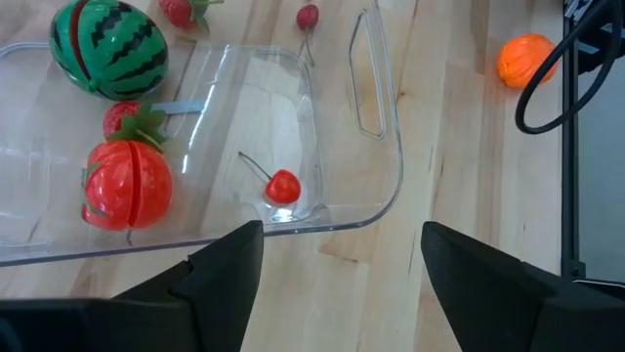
Is it the cherry or the strawberry located at [125, 120] that is farther from the gripper's fingertips?
=> The strawberry
What horizontal direction, left or right, takes the cherry to the striped melon in this picture?
=> Left
Compared to the round red fruit located at [130, 186], is the strawberry located at [125, 120] down or up on screen?
=> Up
the move from the striped melon located at [110, 47] to the round red fruit located at [130, 186] in camera left/right, up/down, forward/back?
=> Right 0.015m, down 0.079m and back 0.006m
